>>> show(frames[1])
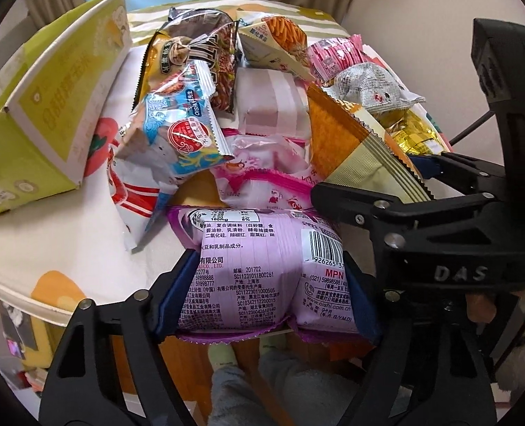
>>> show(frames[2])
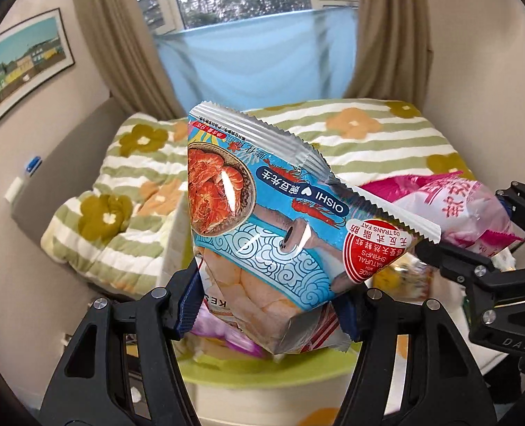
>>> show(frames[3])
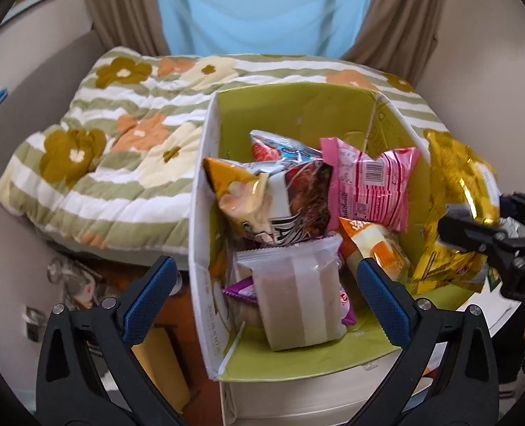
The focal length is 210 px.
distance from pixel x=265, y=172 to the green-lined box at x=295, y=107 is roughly 16.0 centimeters
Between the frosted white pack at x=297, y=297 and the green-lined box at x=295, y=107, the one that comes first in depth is the frosted white pack.
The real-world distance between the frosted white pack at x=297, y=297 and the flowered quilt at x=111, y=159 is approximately 69.5 centimeters.
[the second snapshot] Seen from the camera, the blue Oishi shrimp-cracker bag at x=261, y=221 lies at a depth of 6.9 centimeters.
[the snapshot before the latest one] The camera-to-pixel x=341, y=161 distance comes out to 78.0 centimeters.
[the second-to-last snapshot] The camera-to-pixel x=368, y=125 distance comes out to 89.3 centimeters.
